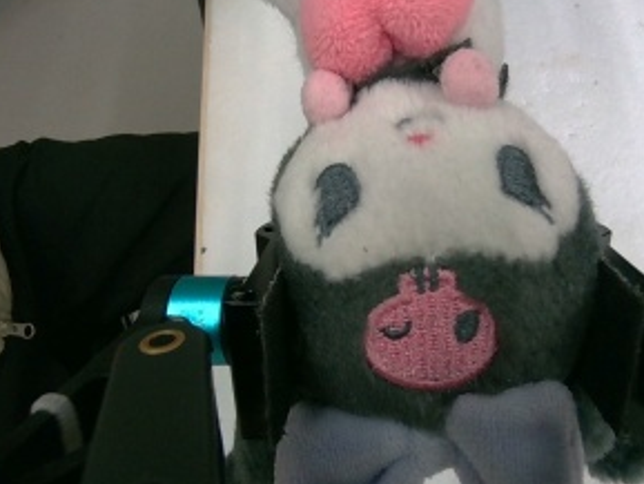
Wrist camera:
[request] how far away is point (150,230) from the camera in this shot
Tell me briefly.
[reply] The distance from the camera to point (150,230) is 17 inches.
[request] Camera-to-point (61,68) range? Tell me briefly.
[reply] The depth of point (61,68) is 45 inches.
[request] Compute the depth of point (515,56) in camera coordinates. Tell me briefly.
[reply] From the lens, point (515,56) is about 10 inches away.
[request] Tell me if point (567,429) is beyond 1.6 inches from the camera.
[reply] Yes.
[request] From point (59,45), how far is point (515,56)? Tell me briefly.
[reply] From point (59,45) to point (515,56) it is 48 inches.
[request] Camera-wise, point (59,45) or point (455,163), which is closer? Tell me briefly.
[reply] Between point (455,163) and point (59,45), the nearer to the camera turns out to be point (455,163).
[request] Distance from camera to point (513,235): does it exceed 1 inch?
[reply] Yes.
